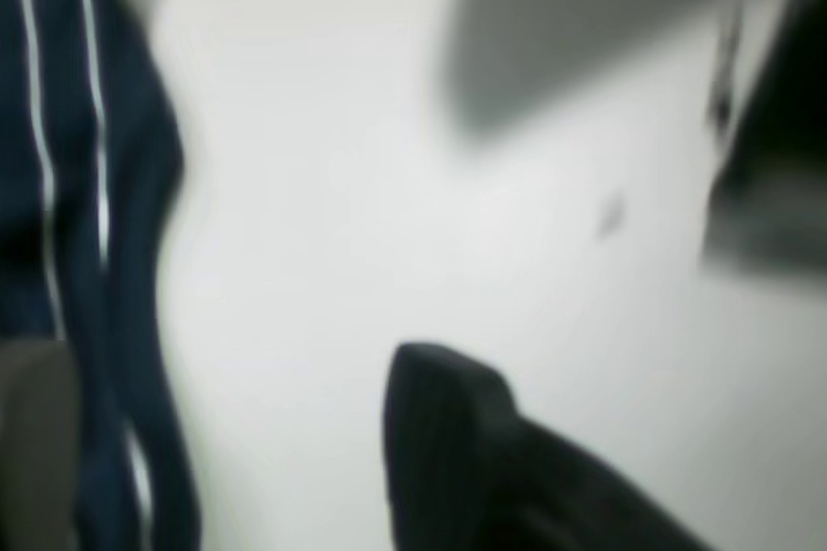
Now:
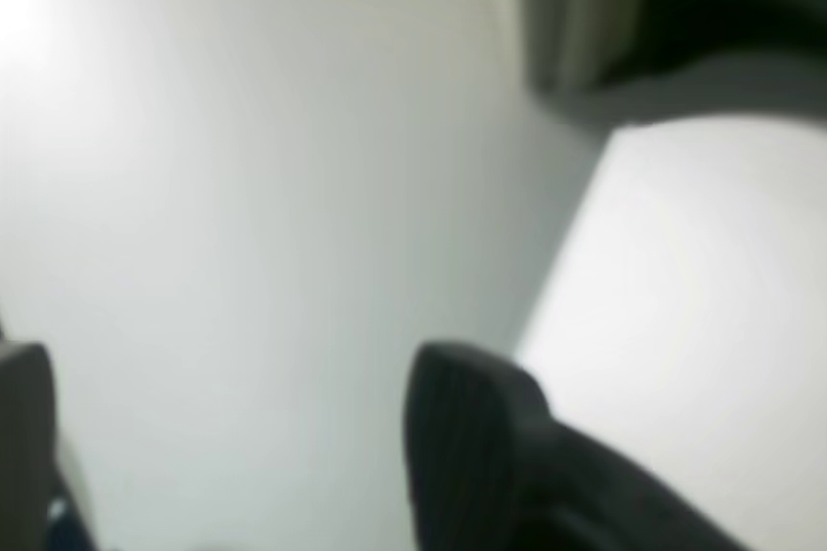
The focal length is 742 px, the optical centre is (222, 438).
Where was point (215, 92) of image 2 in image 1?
out of view
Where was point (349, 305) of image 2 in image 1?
out of view
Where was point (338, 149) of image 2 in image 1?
out of view
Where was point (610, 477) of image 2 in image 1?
on the gripper
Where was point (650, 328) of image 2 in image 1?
out of view
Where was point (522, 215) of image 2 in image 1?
out of view
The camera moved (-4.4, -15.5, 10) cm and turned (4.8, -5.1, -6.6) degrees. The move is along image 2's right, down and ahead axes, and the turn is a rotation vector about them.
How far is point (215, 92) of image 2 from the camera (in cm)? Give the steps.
Match in image 1: out of view, so can't triangulate
Depth ≈ 24.1 cm
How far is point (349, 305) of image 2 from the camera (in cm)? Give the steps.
Match in image 1: out of view, so can't triangulate
Depth ≈ 20.2 cm
